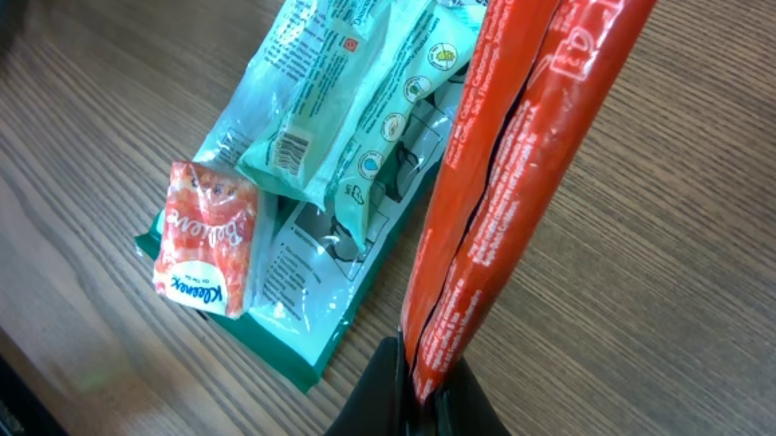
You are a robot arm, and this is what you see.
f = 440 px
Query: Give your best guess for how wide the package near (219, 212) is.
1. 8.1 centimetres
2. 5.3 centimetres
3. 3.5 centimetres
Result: 2
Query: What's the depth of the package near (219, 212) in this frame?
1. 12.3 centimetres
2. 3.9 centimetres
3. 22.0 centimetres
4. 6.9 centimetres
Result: 3
